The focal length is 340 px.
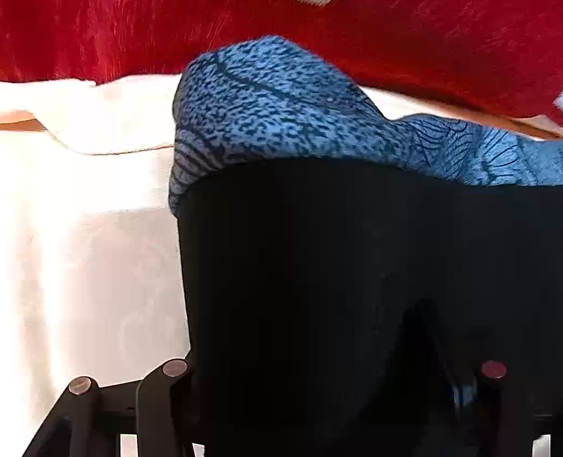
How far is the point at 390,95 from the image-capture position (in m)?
0.223

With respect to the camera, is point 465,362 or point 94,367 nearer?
point 465,362

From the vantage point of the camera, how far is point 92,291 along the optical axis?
0.546ft

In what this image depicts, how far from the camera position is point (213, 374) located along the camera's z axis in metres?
0.082

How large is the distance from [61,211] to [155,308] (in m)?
0.079

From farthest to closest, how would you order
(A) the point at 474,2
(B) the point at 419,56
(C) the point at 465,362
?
(B) the point at 419,56, (A) the point at 474,2, (C) the point at 465,362

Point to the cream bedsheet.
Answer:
[14,258]

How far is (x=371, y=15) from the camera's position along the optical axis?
5.78 inches

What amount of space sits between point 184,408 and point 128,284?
0.369ft

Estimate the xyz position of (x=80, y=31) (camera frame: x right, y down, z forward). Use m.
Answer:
(-0.122, -0.110, 0.145)

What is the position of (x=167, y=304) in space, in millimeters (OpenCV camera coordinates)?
(-64, 42, 177)

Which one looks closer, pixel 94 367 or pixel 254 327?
pixel 254 327

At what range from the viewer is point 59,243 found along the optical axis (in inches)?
6.50

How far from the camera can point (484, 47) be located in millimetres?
158

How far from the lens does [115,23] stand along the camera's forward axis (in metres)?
0.146

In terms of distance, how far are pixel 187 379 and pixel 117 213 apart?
0.401 ft

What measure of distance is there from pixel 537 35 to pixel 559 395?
0.693ft

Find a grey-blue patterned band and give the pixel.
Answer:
(286, 110)

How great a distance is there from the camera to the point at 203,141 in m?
0.090
